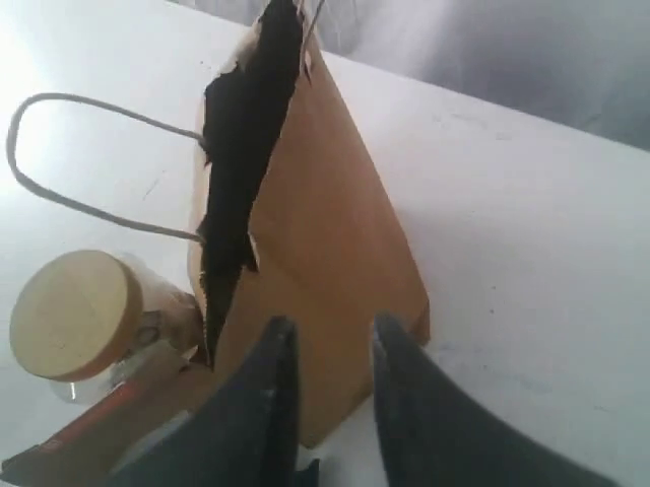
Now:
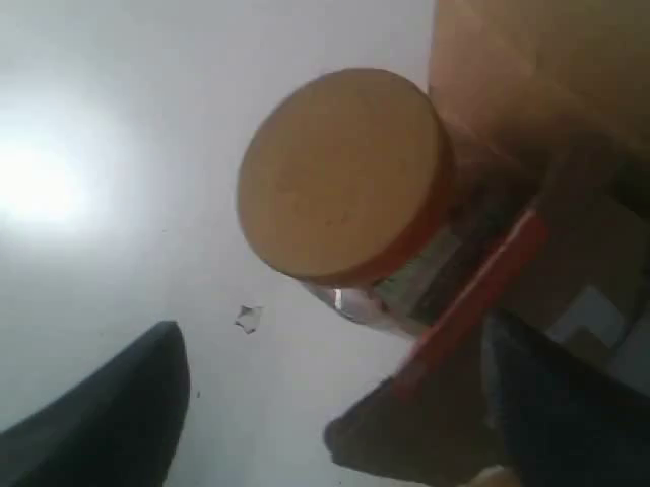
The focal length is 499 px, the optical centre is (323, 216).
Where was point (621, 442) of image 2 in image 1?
on the gripper
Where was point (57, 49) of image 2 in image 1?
out of view
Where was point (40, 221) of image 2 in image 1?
out of view
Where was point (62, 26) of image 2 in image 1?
out of view
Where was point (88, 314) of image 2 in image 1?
out of view
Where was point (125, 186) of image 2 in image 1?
out of view
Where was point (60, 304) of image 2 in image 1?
out of view
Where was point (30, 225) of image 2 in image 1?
out of view
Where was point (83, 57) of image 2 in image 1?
out of view
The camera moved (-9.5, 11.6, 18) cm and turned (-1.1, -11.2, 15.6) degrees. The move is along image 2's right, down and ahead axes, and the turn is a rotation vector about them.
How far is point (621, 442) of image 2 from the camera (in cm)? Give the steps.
Same point in image 1: it moves with the camera, so can't triangulate
Depth ≈ 6.5 cm
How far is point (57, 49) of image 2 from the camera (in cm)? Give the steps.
Same point in image 1: out of view, so can't triangulate
Depth ≈ 69.2 cm
